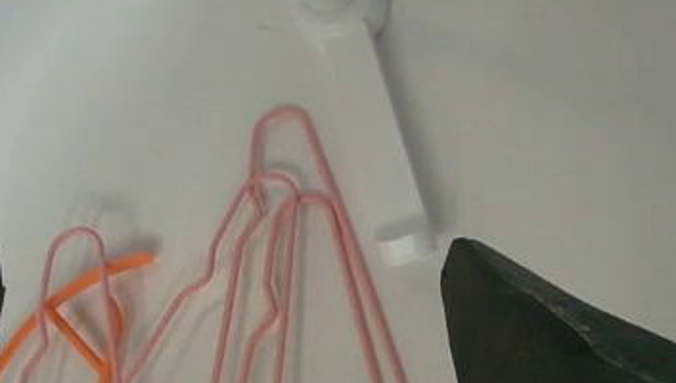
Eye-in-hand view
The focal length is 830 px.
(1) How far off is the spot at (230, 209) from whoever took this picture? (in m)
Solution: The depth is 0.497 m.
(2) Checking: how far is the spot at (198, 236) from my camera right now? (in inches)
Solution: About 19.5 in.
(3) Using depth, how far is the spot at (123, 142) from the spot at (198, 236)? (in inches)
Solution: Approximately 3.8 in.
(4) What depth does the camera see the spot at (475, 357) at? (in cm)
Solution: Around 13.5 cm.
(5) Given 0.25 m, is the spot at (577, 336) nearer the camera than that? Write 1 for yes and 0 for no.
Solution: 1
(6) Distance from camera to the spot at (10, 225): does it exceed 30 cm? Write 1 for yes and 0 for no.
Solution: 1
